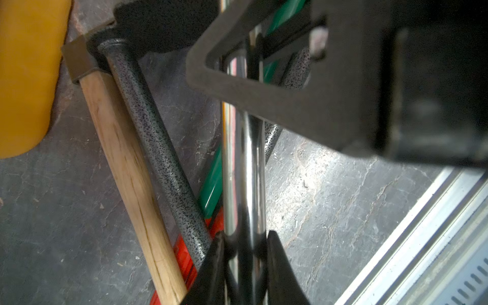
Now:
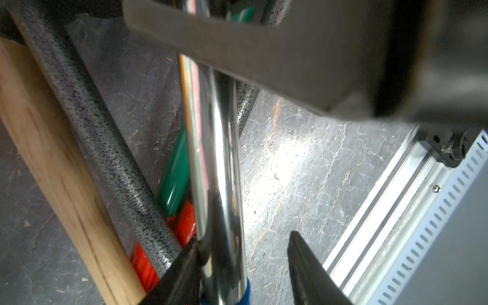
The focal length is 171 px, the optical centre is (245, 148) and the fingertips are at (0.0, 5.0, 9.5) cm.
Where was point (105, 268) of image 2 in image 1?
[155, 254]
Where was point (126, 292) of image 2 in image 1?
[170, 278]
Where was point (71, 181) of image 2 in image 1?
[137, 180]
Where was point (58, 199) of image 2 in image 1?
[127, 193]
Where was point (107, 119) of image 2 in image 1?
[164, 135]
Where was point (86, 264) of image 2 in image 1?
[141, 246]
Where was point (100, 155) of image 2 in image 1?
[159, 164]
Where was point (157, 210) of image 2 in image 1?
[198, 212]
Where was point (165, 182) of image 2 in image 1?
[204, 187]
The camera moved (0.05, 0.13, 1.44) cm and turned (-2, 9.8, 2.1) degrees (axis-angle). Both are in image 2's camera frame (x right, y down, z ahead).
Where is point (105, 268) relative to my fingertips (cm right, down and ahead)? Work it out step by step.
Same point in image 1: (155, 254)
Lens distortion: small
With the camera's turn undone = (155, 254) rotated by (2, -9.8, -2.1) degrees = (121, 261)
Parallax in x = 121 - 105 = 16 px
Pixels from centre = 121 - 245 = -124 px
Depth = (focal length * move right - pixels from centre * move ahead) / parallax = (171 * 0.05 - (-124) * 1.44) / 16 = (8.55 - (-178.56)) / 16 = 187.11 / 16 = 11.7 cm
Right of the camera ~ -9.6 cm
Down from the camera ~ 7.7 cm
From the fingertips = (right, down, depth) - fingertips = (-9.6, 7.7, 11.7) - (0.0, 5.0, 9.5) = (-9.6, 2.7, 2.2) cm
Between the fingers? no
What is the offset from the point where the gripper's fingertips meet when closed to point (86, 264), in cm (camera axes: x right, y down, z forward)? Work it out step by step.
Same point in image 1: (141, 246)
Lens distortion: small
With the camera's turn undone = (141, 246) rotated by (2, -9.8, -2.1) degrees = (103, 255)
Parallax in x = 103 - 86 = 17 px
Pixels from centre = 103 - 245 = -142 px
Depth = (focal length * move right - pixels from centre * move ahead) / parallax = (171 * 0.05 - (-142) * 1.44) / 17 = (8.55 - (-204.48)) / 17 = 213.03 / 17 = 12.5 cm
Right of the camera ~ -11.7 cm
Down from the camera ~ 8.0 cm
From the fingertips = (right, down, depth) - fingertips = (-11.7, 8.0, 12.5) - (0.0, 5.0, 9.5) = (-11.7, 3.0, 3.0) cm
Between the fingers? no
